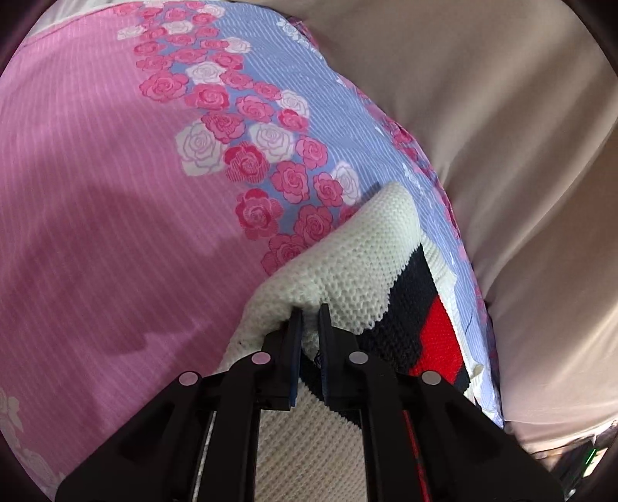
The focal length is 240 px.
what depth is the spot at pixel x=232, y=116 at
Report lengths in cm. Roughly is fine. Leave out the unit. 14
What's farther from the viewpoint: the spot at pixel x=231, y=319 or the spot at pixel x=397, y=238? spot at pixel x=397, y=238
How much more distant than the spot at pixel x=415, y=336 is the spot at pixel x=459, y=128, in cm? Roughly is fine. Leave out the unit. 14
Let me know the depth of the spot at pixel x=247, y=91. Report lengths in cm. Roughly is fine. Leave out the unit. 15
Check: the spot at pixel x=335, y=341 nearer than 20 centimeters to camera? (Y/N) Y.
Length of the straight line joining the spot at pixel x=232, y=116 and the spot at pixel x=459, y=128, in cm? Roughly is fine. Leave out the unit. 33
